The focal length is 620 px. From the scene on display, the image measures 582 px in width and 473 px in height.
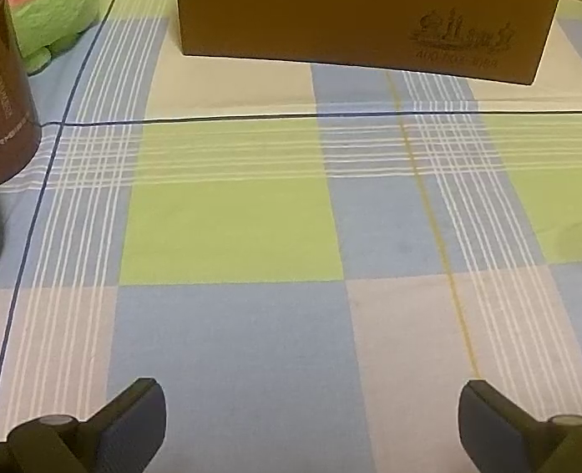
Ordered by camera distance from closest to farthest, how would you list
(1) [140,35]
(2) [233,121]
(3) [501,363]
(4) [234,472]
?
(4) [234,472]
(3) [501,363]
(2) [233,121]
(1) [140,35]

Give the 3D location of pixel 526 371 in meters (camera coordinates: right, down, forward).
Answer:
(0.144, 0.083, 0.358)

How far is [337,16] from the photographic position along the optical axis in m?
0.527

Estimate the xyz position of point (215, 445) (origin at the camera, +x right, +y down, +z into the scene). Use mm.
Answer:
(-42, 114, 326)

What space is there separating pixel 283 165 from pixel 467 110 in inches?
7.11

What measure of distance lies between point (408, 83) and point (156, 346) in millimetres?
337

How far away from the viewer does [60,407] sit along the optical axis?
13.21 inches

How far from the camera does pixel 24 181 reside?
462mm

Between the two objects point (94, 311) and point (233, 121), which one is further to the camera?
point (233, 121)

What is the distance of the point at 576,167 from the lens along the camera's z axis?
48.5 centimetres

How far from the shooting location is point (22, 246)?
1.372 ft

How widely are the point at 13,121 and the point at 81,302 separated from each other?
0.160m

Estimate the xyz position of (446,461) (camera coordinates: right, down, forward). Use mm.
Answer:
(85, 124, 319)

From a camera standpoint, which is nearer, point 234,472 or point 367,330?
point 234,472

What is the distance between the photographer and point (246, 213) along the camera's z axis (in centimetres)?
44.3

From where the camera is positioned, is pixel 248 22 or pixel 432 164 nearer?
pixel 432 164

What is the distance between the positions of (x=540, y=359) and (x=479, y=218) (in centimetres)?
12.3

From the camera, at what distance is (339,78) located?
55.7 cm

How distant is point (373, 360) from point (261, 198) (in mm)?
153

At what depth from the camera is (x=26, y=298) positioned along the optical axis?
0.386 metres

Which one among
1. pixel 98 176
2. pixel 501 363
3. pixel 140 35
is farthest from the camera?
pixel 140 35

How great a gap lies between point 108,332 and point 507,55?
1.380ft

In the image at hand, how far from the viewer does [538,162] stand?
0.489 metres
